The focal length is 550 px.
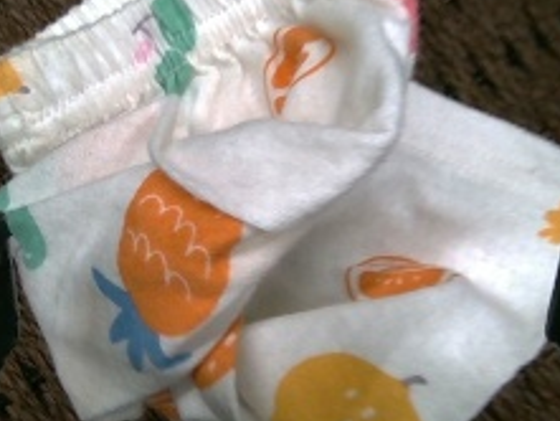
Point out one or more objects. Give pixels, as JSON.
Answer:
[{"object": "garment", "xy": [300, 272]}]

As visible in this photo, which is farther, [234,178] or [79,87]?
[79,87]

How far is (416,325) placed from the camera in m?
0.127

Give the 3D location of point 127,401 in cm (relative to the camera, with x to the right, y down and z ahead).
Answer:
(-3.1, 3.9, 11.0)

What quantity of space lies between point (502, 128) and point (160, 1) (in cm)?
9.4

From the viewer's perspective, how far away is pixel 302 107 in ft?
0.365

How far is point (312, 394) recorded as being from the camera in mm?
113

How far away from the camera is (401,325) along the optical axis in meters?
0.125

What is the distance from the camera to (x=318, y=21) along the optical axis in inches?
4.50

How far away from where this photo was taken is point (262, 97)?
4.65 inches

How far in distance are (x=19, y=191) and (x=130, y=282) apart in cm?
3.6

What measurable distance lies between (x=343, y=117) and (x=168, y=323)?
50 millimetres

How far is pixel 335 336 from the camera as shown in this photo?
119 mm

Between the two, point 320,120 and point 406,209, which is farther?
point 406,209

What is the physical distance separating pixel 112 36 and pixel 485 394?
4.65 inches

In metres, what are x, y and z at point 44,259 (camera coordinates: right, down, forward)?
(-0.049, 0.010, 0.110)

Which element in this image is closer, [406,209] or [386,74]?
[386,74]

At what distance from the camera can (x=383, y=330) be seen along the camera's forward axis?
12.4 centimetres
